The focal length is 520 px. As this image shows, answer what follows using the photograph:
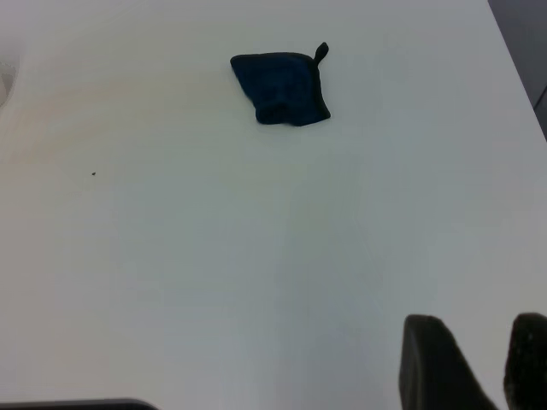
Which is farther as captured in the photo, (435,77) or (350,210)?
(435,77)

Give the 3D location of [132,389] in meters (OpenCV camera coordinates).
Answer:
(-0.118, 0.157, 0.457)

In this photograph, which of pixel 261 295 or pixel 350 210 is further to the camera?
pixel 350 210

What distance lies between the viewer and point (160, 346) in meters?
0.48

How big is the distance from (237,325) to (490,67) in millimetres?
470

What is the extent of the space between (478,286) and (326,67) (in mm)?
335

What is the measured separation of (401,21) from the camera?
72.6 centimetres

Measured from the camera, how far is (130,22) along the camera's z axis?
722mm

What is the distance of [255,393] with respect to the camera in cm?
45.5

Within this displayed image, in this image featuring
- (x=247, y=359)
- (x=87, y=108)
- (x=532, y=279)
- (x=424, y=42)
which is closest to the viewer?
(x=247, y=359)

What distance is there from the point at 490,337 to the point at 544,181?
0.672ft

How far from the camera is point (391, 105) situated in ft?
2.10

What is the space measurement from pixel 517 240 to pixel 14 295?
1.652ft

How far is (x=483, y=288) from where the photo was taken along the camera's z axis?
1.675 feet

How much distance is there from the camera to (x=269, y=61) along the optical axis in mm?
662

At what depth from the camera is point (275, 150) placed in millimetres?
602

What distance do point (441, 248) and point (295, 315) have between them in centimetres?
16.8

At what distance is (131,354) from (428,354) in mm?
415

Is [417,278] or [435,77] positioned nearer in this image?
[417,278]

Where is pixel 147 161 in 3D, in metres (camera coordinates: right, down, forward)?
(-0.138, -0.055, 0.592)

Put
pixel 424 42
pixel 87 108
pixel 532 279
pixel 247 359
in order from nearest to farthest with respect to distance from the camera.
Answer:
pixel 247 359 < pixel 532 279 < pixel 87 108 < pixel 424 42

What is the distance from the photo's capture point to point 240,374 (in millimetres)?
464

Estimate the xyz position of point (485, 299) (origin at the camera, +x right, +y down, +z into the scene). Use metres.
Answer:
(0.208, 0.087, 0.504)
